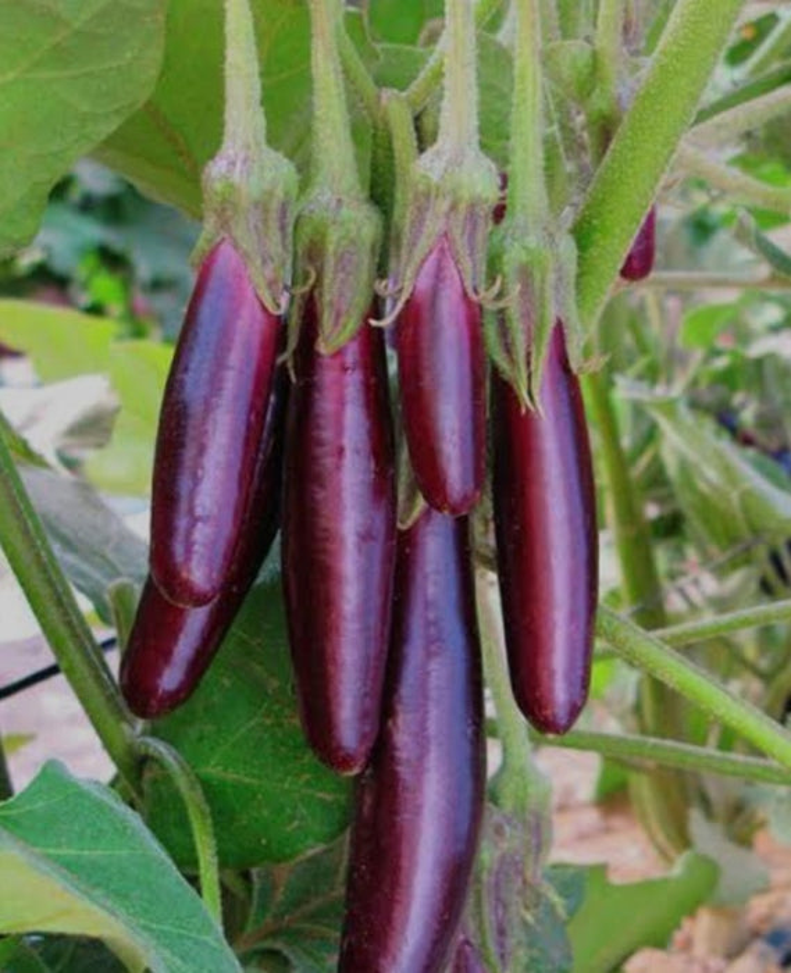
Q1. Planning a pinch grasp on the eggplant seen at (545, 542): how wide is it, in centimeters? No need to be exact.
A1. approximately 3 centimeters

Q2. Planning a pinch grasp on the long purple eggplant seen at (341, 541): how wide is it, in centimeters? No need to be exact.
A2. approximately 3 centimeters

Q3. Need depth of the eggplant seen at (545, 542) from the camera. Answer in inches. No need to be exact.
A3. approximately 33 inches

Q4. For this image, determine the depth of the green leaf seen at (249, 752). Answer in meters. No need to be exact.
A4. approximately 0.99 meters

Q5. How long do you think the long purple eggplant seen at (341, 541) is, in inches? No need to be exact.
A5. approximately 6 inches

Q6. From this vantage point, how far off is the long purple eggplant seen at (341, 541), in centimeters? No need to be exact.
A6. approximately 84 centimeters

